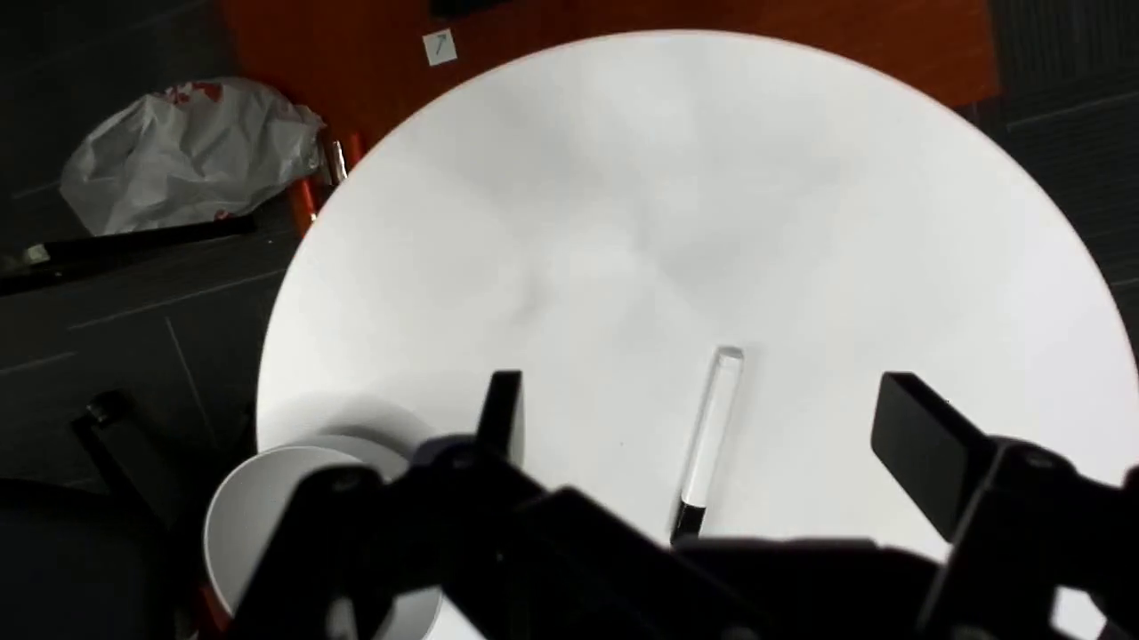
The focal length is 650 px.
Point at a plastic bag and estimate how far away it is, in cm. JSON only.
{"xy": [199, 152], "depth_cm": 102.8}
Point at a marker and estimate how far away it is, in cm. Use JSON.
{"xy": [722, 385], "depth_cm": 42.9}
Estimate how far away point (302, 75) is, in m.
1.189
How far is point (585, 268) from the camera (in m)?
0.427
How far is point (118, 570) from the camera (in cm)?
97.5
